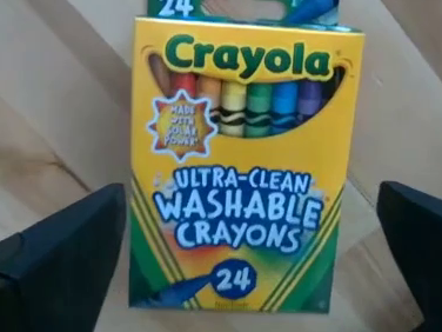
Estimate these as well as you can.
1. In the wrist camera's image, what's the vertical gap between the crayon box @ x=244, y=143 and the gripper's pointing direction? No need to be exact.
Up: 1 centimeter.
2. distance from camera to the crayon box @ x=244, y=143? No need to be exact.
~12 centimeters.
